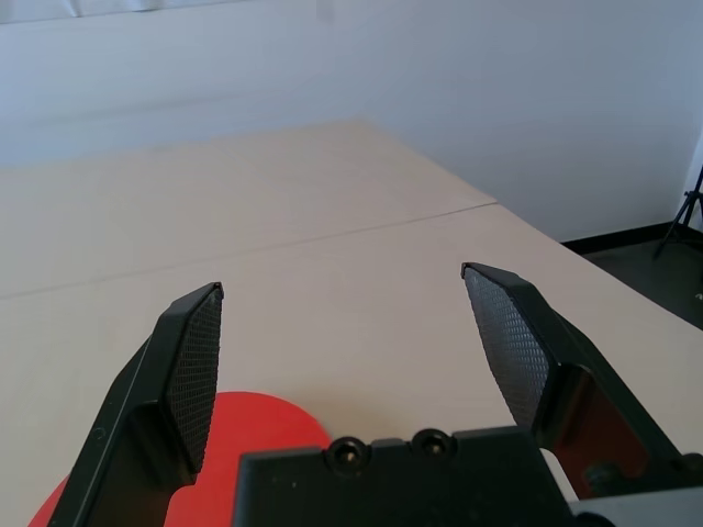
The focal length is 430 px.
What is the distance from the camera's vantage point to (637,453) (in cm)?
6.9

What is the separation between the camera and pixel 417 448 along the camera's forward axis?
0.209 feet

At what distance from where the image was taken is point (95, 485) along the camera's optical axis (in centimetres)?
6.9

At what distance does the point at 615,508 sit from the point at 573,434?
30mm

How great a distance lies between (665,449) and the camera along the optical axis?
68mm

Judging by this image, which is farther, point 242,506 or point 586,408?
point 586,408

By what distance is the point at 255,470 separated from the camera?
0.202ft

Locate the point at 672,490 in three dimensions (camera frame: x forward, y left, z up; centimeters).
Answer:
(6.3, -4.8, -3.4)

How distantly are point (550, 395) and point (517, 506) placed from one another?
1.49 inches

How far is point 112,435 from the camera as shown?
3.00 inches

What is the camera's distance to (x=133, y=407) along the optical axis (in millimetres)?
81

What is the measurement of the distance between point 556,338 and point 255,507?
6.8 centimetres

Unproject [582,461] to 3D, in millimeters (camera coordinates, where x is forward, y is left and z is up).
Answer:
(85, -47, -39)

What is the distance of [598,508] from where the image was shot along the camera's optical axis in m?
0.059

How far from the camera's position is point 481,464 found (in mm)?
61

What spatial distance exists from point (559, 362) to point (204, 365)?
0.270 ft

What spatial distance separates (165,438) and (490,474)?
0.210ft

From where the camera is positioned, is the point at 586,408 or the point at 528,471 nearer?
the point at 528,471

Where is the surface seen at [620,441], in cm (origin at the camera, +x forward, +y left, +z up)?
(7.4, -4.7, -3.1)

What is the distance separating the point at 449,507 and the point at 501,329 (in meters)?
0.061
